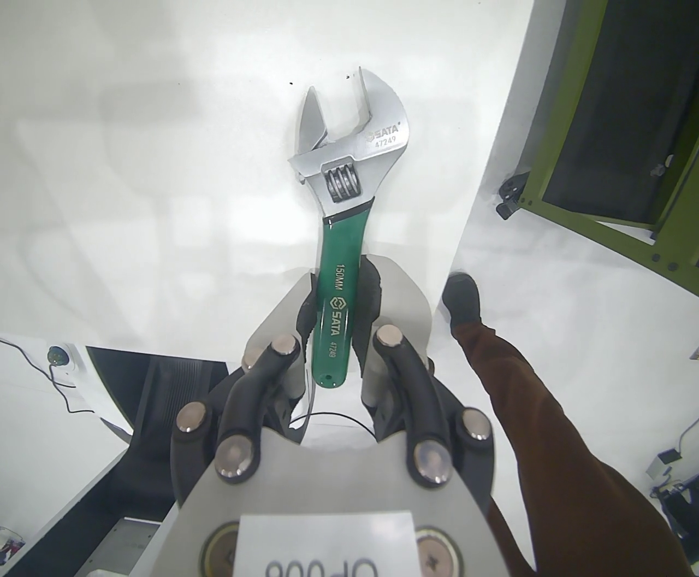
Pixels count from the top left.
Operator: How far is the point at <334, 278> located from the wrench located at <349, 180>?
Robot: Roughly 4.0 cm
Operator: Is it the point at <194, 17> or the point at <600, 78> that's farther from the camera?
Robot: The point at <600, 78>
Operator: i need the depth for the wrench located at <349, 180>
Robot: Roughly 9.7 cm
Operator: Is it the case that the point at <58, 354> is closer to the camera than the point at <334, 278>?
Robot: No
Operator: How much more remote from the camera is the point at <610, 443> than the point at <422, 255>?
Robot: Roughly 112.3 cm
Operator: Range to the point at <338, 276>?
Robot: Roughly 11.1 cm
